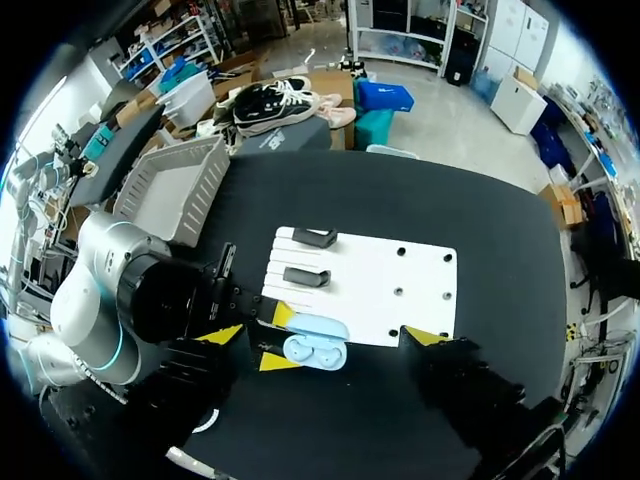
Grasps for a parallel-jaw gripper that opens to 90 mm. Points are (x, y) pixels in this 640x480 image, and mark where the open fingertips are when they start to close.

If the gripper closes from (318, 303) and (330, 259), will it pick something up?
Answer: No

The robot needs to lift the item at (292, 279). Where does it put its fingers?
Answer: [[280, 275], [339, 284]]

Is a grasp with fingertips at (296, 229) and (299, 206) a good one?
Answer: No

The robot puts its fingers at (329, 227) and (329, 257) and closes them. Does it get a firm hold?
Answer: Yes

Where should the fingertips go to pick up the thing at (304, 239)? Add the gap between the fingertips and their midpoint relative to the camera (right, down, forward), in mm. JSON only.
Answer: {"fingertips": [[314, 254], [318, 228]], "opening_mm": 43, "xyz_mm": [-12, -15, 321]}

